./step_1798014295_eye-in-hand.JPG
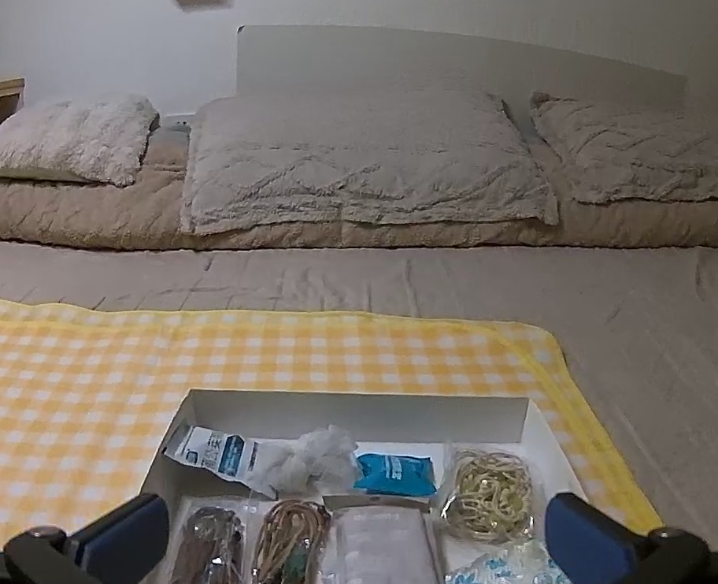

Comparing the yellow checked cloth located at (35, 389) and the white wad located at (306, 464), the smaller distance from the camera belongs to the white wad.
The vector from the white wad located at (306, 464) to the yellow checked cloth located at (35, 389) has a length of 35.2 cm.
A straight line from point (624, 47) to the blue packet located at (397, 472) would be 134.9 cm long.
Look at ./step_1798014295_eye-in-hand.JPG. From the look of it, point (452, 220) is 105.7 cm from the camera.
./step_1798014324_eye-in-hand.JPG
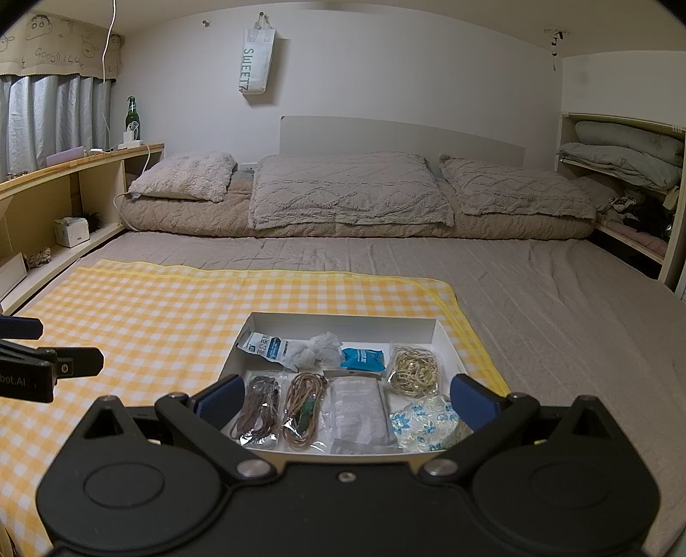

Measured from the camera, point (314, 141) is 124.3 cm away.
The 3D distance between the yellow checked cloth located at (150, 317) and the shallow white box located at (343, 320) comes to 39.6 cm.
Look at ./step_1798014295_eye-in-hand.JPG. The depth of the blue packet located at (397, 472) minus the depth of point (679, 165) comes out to -66.4 cm.
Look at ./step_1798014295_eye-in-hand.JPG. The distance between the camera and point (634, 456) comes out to 50.4 cm.
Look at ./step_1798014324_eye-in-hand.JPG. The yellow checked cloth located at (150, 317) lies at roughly 55.6 cm from the camera.
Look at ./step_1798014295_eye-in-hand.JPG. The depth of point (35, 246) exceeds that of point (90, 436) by 47.6 cm.
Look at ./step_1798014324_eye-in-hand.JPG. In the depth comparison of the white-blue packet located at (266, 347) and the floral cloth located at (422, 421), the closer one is the floral cloth.
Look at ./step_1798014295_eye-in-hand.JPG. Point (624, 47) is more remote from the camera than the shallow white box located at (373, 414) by 80.7 cm.
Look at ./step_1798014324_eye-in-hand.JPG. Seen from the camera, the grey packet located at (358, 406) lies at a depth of 37.0 cm.
